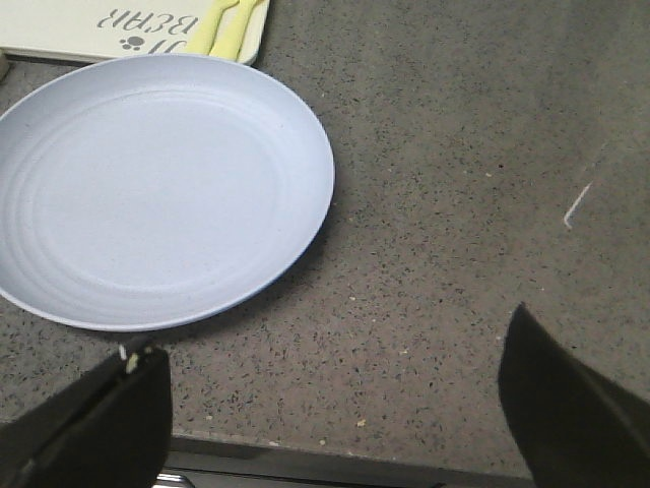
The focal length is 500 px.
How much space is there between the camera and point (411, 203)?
35.4 centimetres

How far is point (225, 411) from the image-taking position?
264mm

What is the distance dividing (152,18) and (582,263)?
40.5cm

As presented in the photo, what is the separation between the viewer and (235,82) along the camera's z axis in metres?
0.380

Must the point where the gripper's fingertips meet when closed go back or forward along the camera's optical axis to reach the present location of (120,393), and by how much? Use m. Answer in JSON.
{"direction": "back", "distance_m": 0.024}

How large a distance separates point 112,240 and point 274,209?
0.343ft

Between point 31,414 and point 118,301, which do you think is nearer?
point 31,414

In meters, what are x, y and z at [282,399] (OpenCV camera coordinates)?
(-0.021, 0.089, 0.269)

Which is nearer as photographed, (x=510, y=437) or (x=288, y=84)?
(x=510, y=437)

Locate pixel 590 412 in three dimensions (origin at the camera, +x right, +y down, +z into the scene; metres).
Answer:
(0.043, 0.028, 0.080)

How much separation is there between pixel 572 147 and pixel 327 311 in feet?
0.807

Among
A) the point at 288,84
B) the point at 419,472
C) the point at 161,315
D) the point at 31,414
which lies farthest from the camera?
the point at 288,84

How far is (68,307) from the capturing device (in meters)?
0.279

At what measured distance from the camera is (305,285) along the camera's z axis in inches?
12.24

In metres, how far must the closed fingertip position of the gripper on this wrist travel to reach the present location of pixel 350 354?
0.175

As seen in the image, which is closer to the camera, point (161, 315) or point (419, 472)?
point (419, 472)

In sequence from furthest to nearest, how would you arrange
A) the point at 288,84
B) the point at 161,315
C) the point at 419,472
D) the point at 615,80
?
the point at 615,80, the point at 288,84, the point at 161,315, the point at 419,472

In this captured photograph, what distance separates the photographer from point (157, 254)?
0.315m

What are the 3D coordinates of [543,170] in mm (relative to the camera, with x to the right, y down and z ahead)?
(168, -47, 382)

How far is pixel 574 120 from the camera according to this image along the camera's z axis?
418 millimetres

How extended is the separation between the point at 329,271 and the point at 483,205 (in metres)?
0.126

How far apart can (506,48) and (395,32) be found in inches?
4.10

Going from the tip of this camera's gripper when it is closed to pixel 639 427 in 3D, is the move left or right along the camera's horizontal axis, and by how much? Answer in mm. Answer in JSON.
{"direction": "right", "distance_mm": 43}

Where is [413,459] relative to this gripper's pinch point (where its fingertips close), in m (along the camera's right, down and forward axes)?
(0.044, 0.083, 0.140)

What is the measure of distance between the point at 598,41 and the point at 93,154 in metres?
0.468

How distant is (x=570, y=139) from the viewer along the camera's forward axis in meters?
0.403

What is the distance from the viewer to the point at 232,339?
28.7 centimetres
